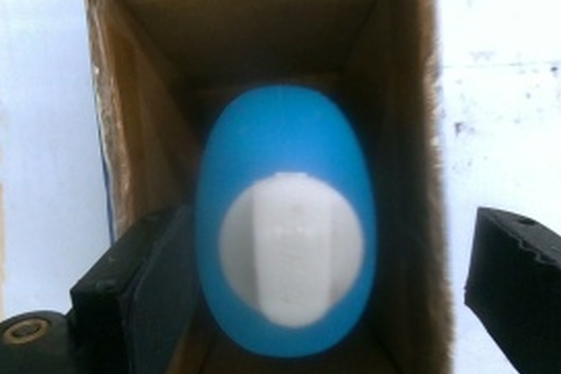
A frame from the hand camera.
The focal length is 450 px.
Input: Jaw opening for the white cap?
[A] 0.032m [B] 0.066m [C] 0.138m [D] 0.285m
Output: [A]
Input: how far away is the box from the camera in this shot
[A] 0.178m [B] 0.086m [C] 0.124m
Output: [A]
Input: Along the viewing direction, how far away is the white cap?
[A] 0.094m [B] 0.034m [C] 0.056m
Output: [A]
